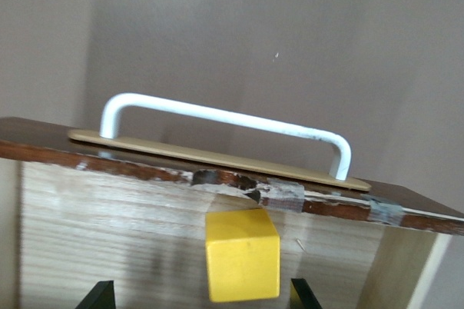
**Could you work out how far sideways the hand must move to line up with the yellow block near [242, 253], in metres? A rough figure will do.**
0.02m to the right

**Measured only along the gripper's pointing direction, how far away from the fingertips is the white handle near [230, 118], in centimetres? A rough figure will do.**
4cm

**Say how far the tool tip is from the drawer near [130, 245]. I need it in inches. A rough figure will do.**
4in

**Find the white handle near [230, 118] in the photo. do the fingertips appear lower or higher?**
lower

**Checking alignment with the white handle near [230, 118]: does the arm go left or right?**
right

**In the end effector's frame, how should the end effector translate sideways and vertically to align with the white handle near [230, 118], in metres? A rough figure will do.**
0.02m to the right / 0.09m up

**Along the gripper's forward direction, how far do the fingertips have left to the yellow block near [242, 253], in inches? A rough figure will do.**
1in

